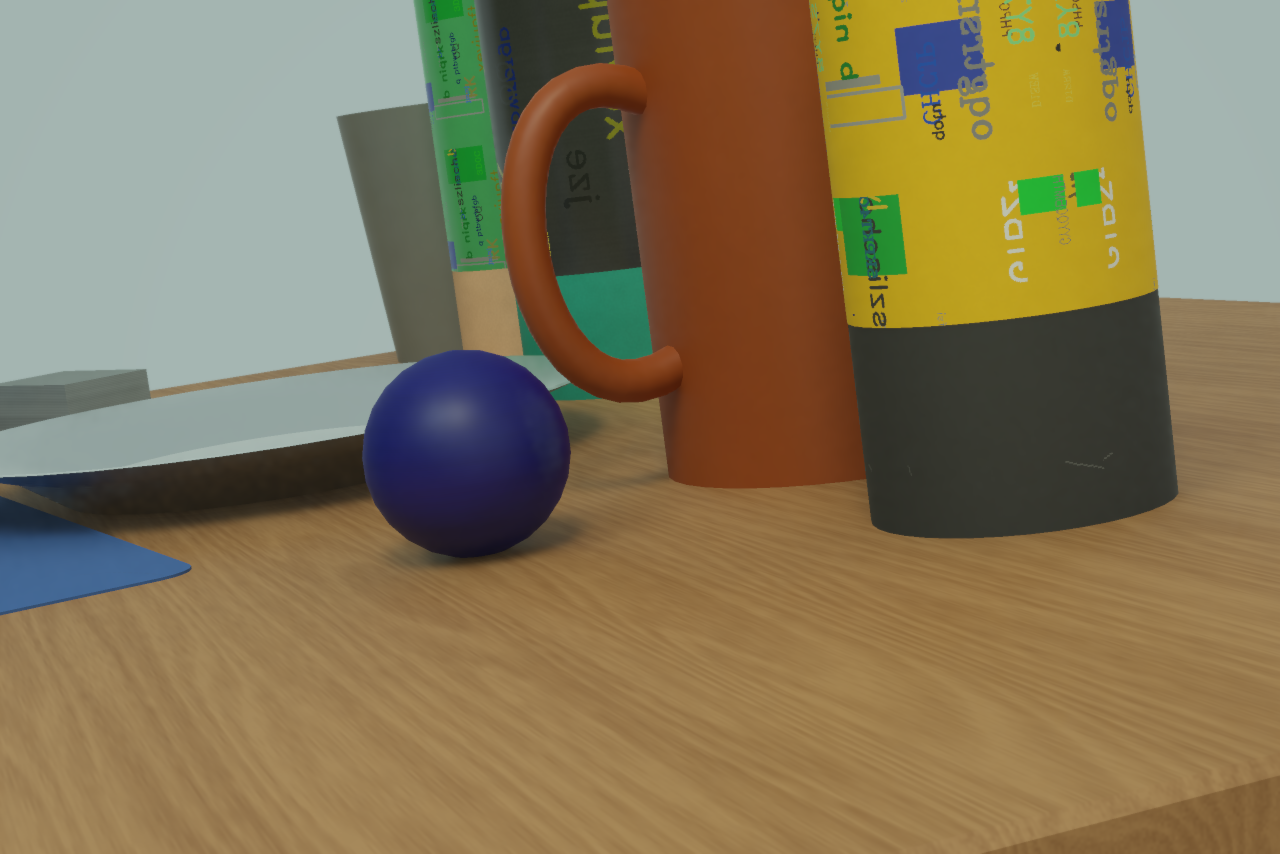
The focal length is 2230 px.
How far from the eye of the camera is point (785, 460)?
495 mm

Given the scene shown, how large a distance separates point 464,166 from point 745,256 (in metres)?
0.32

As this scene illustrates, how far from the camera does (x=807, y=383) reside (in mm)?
490

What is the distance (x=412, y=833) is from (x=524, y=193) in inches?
9.25

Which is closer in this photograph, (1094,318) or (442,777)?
(442,777)

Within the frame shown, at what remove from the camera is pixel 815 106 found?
481 millimetres

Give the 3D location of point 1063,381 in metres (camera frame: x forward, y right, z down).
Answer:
(0.406, 0.077, -0.008)

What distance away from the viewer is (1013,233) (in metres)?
0.40

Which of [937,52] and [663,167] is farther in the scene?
[663,167]

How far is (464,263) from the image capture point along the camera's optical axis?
0.80m

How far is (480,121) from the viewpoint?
2.577 ft

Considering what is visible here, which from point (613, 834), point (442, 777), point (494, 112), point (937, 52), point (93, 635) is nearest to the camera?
point (613, 834)

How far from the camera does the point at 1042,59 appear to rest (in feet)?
1.31

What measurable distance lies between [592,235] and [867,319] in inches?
11.21

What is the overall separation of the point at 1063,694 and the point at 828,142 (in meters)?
0.16

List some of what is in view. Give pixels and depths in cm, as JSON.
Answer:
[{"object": "ball", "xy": [466, 453], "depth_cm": 43.7}]

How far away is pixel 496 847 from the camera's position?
0.878 ft

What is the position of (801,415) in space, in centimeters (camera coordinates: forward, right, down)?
(49.2, 3.6, -0.3)
